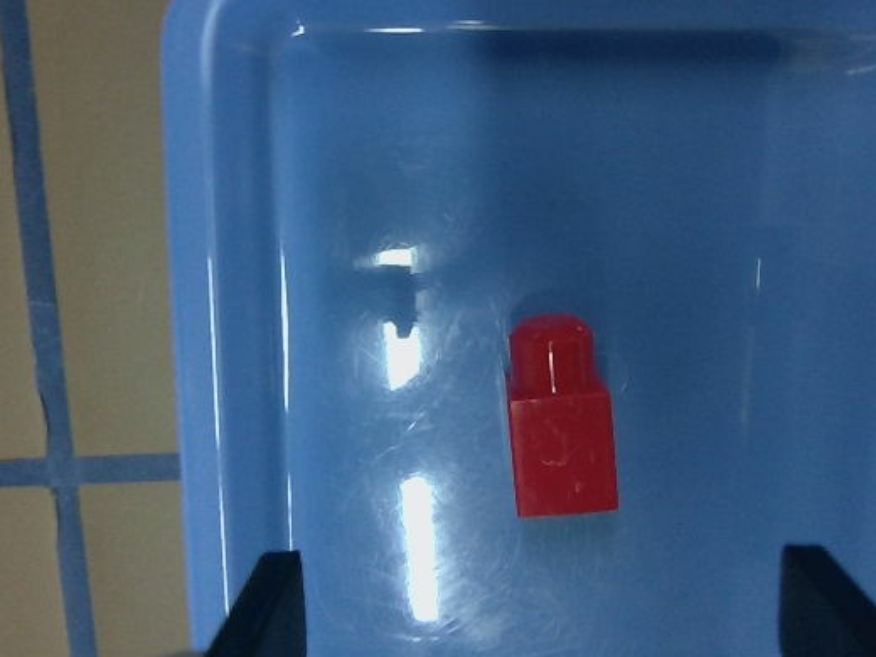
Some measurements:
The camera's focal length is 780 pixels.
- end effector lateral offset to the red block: Right by 12 millimetres.
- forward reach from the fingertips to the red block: 76 millimetres.
